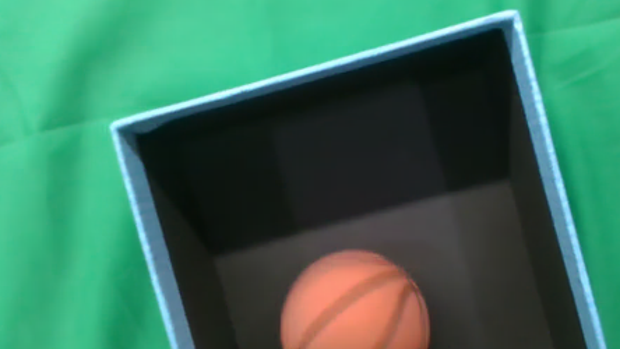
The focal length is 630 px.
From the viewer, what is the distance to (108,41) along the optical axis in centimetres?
30.8

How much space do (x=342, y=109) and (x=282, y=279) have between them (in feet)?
0.274

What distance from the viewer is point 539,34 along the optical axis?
288mm

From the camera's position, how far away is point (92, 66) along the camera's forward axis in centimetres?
30.8

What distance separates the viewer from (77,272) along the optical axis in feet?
1.003

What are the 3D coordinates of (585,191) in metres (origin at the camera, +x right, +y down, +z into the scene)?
(0.128, 0.008, 0.283)

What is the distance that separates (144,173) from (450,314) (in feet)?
0.484

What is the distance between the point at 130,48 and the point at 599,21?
21.9cm

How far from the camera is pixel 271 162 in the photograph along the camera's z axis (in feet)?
0.967

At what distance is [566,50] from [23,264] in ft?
0.894

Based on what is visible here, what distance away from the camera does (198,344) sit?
232mm

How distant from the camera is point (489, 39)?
9.80 inches

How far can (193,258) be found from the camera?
10.53 inches

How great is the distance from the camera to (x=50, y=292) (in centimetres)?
30.6

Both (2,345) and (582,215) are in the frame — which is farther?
(2,345)

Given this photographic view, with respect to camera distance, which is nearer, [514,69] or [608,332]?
[514,69]

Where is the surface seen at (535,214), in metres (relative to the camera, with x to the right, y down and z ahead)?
(0.093, 0.016, 0.254)

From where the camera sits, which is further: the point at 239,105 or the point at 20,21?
the point at 20,21

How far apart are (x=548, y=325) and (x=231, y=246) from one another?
0.150 m

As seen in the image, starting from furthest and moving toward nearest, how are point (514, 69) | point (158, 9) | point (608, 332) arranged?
point (158, 9), point (608, 332), point (514, 69)

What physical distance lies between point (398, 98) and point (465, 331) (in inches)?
4.40

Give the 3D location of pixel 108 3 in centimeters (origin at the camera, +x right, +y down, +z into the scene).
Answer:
(-9.4, -8.0, 30.8)

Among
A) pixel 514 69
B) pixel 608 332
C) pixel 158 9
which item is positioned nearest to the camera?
pixel 514 69
